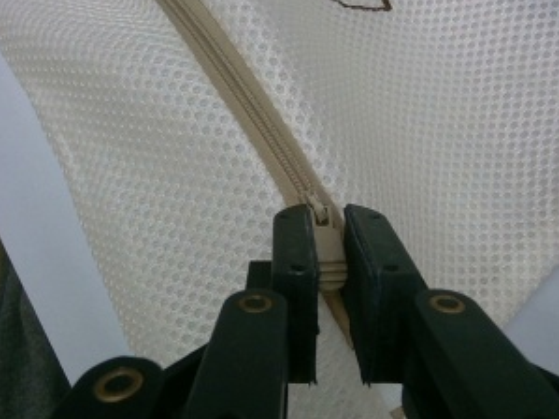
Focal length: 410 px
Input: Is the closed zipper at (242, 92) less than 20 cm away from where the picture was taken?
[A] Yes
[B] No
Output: A
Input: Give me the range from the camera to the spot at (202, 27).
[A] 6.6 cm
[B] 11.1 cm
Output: B
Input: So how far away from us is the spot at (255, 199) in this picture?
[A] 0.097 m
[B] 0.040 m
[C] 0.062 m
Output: A
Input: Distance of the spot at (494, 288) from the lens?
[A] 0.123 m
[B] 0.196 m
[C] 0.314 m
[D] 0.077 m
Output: A
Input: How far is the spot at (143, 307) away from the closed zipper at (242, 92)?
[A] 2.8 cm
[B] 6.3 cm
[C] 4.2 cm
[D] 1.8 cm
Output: B
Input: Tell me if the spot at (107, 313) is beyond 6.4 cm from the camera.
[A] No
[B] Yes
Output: B
